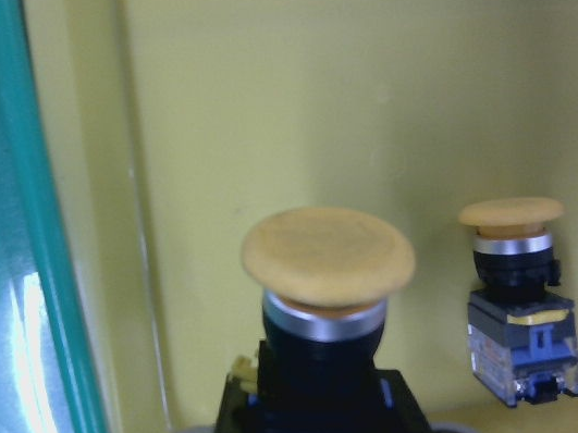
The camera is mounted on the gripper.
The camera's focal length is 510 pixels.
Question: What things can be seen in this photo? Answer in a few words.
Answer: Two push-button switches, a yellowish tray, a teal edge

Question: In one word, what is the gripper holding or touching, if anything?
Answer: Button

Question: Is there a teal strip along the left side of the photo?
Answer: Yes, a teal strip runs down the left side.

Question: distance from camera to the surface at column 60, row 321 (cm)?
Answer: 18.0

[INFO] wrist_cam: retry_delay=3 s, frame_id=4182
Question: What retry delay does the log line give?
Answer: 3 s

